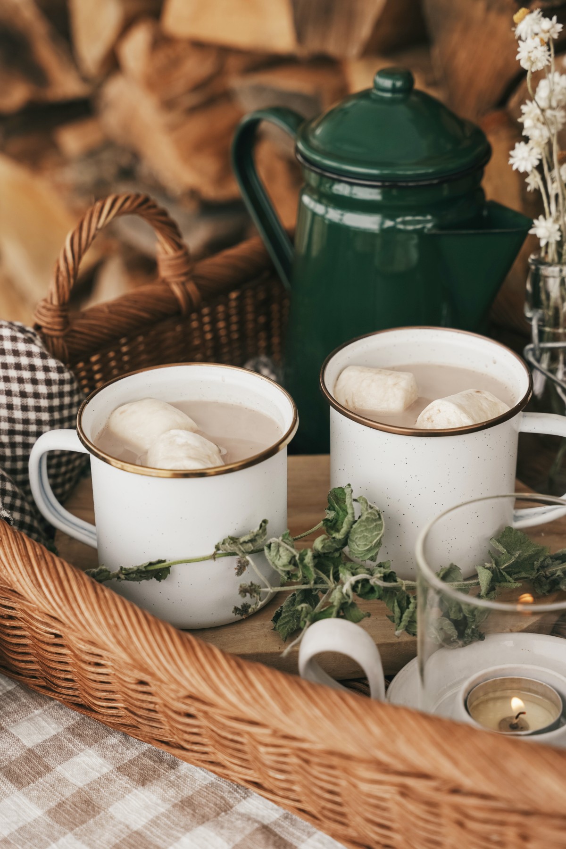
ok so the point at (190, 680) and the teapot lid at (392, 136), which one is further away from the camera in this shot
It would be the teapot lid at (392, 136).
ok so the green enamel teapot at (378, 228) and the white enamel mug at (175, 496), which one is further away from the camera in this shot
It would be the green enamel teapot.
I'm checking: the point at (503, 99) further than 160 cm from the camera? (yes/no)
no
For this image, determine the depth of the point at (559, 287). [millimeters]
Depth: 630 mm.
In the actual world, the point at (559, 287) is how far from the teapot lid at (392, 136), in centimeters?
Around 11 cm, point to point.
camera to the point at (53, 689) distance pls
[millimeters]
Close to 559 mm.
